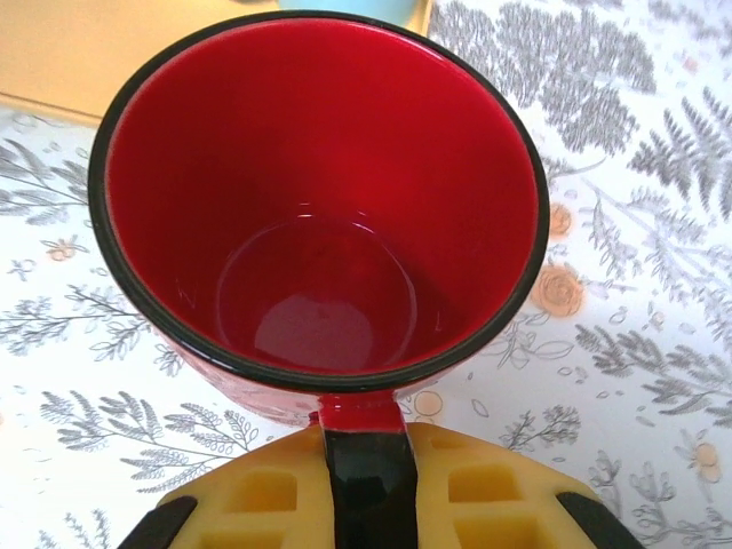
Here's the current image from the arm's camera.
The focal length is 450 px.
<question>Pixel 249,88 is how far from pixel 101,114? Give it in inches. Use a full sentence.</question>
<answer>A string stretched from pixel 101,114 to pixel 249,88 would measure 5.8 inches.</answer>
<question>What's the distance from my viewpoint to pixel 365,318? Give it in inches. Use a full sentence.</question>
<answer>The range from the camera to pixel 365,318 is 6.0 inches.</answer>
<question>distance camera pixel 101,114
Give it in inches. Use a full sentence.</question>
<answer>Pixel 101,114 appears at a camera distance of 8.4 inches.</answer>
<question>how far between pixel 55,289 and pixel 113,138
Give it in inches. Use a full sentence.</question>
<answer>The 3D distance between pixel 55,289 and pixel 113,138 comes to 5.5 inches.</answer>
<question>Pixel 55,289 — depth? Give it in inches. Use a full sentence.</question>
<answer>Relative to the camera, pixel 55,289 sits at a depth of 7.5 inches.</answer>
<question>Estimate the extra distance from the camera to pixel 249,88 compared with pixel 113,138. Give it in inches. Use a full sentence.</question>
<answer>Pixel 249,88 is farther from the camera than pixel 113,138 by 1.0 inches.</answer>
